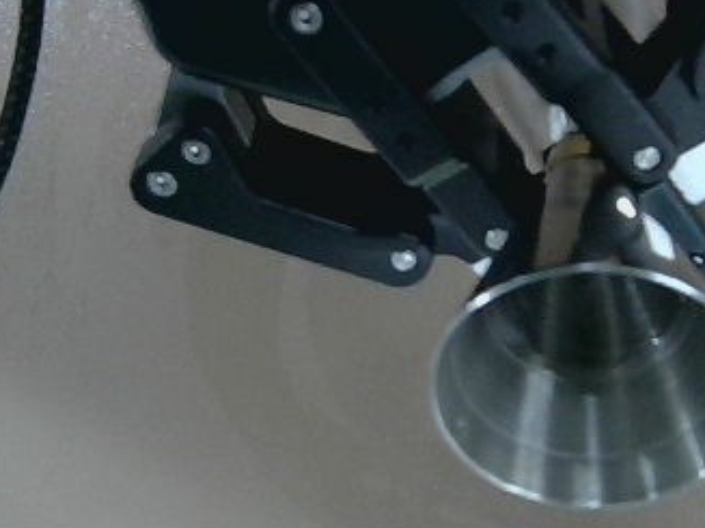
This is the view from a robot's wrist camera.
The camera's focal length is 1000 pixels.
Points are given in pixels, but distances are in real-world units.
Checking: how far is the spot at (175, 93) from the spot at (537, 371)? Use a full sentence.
Measured in 3D, the distance from the spot at (175, 93) to the spot at (537, 371) is 8.0 centimeters.
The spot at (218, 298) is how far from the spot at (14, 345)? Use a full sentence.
The vector from the spot at (14, 345) to the spot at (218, 298) has a length of 11.5 centimeters.
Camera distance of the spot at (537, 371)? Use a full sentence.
Seen from the camera, the spot at (537, 371) lies at a depth of 16.6 centimeters.
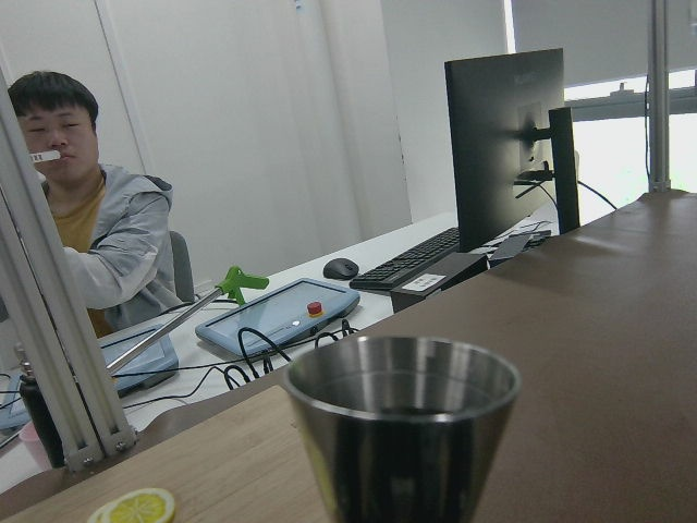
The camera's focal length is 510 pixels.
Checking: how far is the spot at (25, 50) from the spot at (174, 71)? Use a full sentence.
Measured in 3D, the distance from the spot at (25, 50) to the spot at (174, 71) is 60.3 centimeters.
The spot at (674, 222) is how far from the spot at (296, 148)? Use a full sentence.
The vector from the spot at (296, 148) to the spot at (674, 222) has a length of 216.6 centimeters.
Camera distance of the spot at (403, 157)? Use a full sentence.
Seen from the camera, the spot at (403, 157) lies at a depth of 235.0 centimeters.
